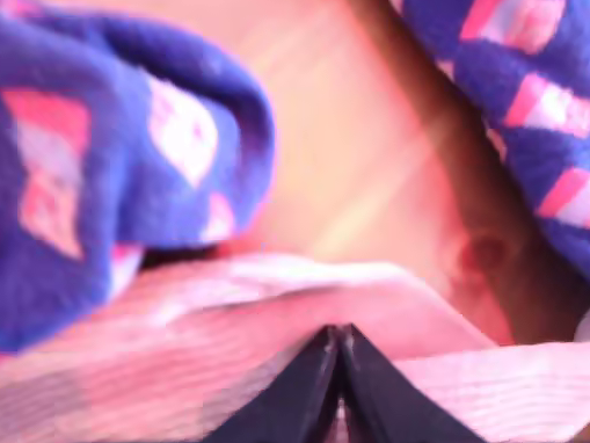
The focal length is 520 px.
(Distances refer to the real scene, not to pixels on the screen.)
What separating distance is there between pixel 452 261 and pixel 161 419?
0.085 m

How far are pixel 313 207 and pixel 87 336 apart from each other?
0.061 metres

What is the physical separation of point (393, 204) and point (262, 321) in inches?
1.94

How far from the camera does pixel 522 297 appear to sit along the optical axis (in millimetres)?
149

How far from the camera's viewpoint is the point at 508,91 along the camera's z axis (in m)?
0.130

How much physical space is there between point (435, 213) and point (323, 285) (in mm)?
43

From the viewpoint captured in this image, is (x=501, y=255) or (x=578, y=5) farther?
(x=501, y=255)

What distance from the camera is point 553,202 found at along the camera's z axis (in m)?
0.131

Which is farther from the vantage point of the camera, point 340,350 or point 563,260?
point 563,260

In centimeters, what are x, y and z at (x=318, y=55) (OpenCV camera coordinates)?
(0.6, -4.5, 14.3)

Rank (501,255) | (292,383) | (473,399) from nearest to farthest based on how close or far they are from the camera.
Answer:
(292,383) < (473,399) < (501,255)

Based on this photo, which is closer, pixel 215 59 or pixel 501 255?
pixel 215 59

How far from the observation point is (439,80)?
5.96 inches

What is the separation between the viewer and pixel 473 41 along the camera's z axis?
5.24 inches

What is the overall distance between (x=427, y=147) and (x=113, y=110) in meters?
0.091

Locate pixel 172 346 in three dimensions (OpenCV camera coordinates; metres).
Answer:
(-0.026, 0.027, 0.115)

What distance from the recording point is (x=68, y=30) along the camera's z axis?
9.8 centimetres

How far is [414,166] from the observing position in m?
0.146

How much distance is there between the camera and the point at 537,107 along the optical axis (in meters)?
0.128

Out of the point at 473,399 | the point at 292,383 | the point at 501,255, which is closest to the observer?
the point at 292,383

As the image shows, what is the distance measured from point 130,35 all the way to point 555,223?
110 mm

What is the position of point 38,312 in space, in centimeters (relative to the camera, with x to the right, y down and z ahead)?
(-4.2, 1.5, 8.8)

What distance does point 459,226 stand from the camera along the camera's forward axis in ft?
0.482
